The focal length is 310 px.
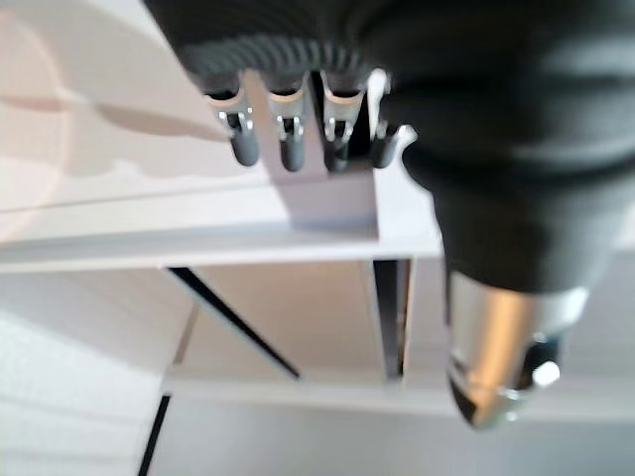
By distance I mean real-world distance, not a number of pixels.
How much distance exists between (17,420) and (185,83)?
101.7cm

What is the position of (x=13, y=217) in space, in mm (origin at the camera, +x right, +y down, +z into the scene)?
(-290, -36, 288)

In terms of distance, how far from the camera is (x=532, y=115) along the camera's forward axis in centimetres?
4.4

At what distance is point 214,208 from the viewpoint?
24.6cm

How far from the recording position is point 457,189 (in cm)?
5.7

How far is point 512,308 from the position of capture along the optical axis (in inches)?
2.63

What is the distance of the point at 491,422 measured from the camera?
0.097 m

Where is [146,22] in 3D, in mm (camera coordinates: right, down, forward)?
(-87, -114, 151)

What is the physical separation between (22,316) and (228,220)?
2.822ft

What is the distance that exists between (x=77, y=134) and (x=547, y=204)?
266 millimetres

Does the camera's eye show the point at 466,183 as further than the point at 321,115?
No

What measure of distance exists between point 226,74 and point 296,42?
0.038 m

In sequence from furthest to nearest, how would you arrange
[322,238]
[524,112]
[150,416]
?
[150,416]
[322,238]
[524,112]

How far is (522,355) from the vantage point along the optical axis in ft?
0.243

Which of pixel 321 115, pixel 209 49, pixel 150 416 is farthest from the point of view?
pixel 150 416

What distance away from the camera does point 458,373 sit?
90 millimetres

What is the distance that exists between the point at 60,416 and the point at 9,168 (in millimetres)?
924

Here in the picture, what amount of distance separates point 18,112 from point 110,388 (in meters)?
1.054

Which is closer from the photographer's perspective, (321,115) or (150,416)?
(321,115)

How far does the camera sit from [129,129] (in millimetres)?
200

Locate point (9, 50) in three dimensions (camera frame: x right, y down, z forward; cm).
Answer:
(-17.6, -11.5, 16.9)

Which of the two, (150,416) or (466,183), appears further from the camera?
(150,416)

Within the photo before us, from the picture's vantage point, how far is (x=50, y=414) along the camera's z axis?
2.694 feet
